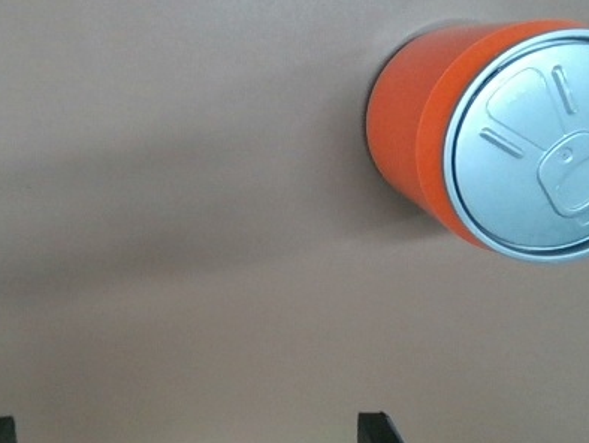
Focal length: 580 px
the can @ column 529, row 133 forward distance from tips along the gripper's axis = 244 millimetres
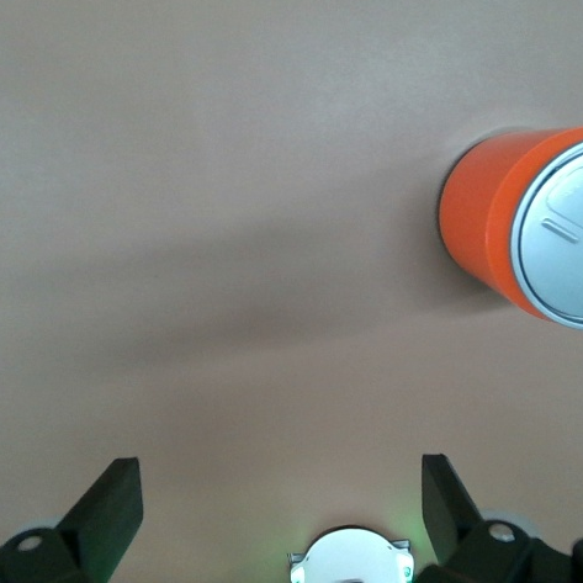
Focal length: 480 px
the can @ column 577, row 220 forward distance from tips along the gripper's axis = 232 millimetres
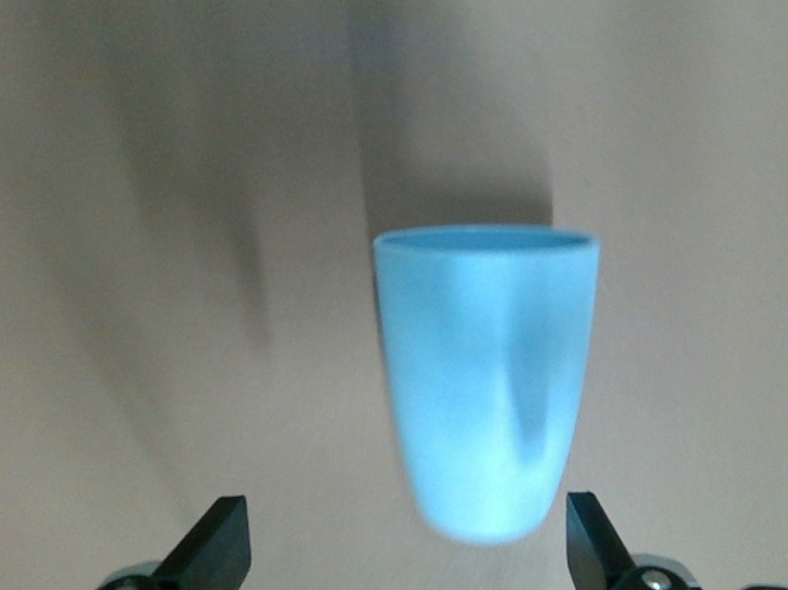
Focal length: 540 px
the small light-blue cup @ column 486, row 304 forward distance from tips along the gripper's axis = 21 millimetres
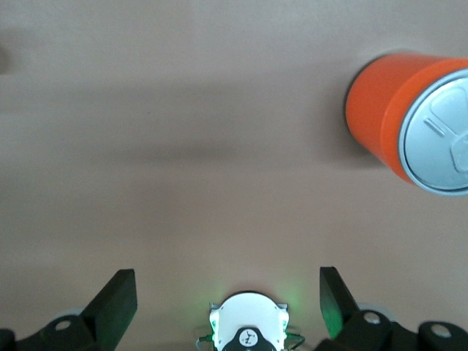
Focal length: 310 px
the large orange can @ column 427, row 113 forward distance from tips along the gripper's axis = 219 millimetres
